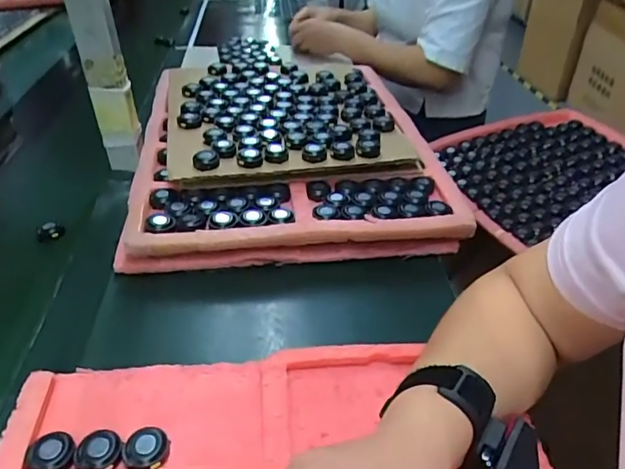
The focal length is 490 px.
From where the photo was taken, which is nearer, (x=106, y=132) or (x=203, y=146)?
(x=203, y=146)

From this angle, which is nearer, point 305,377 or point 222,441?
point 222,441

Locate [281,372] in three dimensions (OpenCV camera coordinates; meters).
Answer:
(-0.025, 0.111, 0.400)

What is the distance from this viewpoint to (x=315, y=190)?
1.920 ft

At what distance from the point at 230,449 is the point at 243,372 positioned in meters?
0.071

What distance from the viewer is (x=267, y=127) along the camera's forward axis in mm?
624

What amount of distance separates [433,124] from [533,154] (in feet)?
0.924

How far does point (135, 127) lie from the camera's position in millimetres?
676

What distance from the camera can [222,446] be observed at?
353 mm

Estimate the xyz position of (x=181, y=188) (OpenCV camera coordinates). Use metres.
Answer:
(-0.151, -0.053, 0.572)

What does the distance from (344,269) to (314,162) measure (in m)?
0.133

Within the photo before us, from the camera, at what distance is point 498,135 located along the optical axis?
0.976 metres

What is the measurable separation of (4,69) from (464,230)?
1.450m

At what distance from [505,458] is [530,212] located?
59.9 cm

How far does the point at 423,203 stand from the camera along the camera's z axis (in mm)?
574

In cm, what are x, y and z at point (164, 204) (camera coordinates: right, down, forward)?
(-16.7, -3.4, 55.5)

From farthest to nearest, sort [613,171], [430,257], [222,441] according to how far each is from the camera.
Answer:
[613,171] → [430,257] → [222,441]

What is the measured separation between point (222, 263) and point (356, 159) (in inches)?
8.07

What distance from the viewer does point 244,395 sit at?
388 millimetres

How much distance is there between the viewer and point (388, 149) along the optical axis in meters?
0.609

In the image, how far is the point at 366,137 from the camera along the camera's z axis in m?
0.628

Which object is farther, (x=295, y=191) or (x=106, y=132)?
(x=106, y=132)

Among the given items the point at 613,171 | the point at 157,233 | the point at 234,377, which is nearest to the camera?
the point at 234,377
